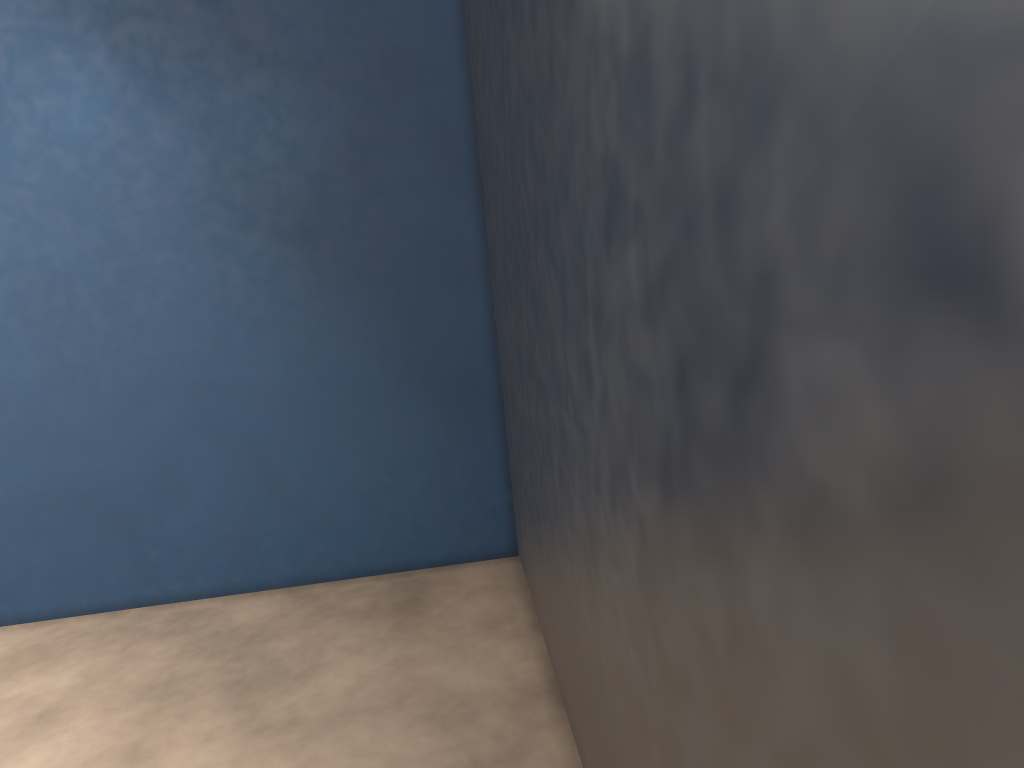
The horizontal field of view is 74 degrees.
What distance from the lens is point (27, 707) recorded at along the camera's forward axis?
1532 millimetres

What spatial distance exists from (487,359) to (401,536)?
23.10 inches

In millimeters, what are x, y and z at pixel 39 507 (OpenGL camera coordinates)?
(-1315, -344, -1906)

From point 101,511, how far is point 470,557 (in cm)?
105.3

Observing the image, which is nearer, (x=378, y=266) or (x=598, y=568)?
(x=598, y=568)

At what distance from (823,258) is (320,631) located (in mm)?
1726

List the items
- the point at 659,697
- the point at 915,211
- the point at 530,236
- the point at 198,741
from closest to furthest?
the point at 915,211
the point at 659,697
the point at 530,236
the point at 198,741

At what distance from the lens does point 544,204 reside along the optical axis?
37.07 inches

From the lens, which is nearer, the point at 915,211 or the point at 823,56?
the point at 915,211

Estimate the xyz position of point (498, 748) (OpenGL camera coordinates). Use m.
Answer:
(-0.025, -0.669, -1.257)

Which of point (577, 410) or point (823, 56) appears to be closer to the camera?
point (823, 56)

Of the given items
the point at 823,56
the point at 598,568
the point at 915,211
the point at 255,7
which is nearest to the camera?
the point at 915,211

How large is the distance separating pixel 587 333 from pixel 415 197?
1.270 metres

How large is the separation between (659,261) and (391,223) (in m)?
1.512

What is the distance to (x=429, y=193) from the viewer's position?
189.3 centimetres

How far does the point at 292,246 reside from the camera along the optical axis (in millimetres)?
1874

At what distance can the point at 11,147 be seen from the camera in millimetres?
1759

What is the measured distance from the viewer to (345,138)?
6.057 feet

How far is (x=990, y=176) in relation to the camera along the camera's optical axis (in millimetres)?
197

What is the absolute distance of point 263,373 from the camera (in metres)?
1.918

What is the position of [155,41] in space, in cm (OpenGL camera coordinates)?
(-91.6, 88.0, -175.9)

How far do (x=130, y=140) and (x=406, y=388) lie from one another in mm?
966

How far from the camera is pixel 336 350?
6.334 ft
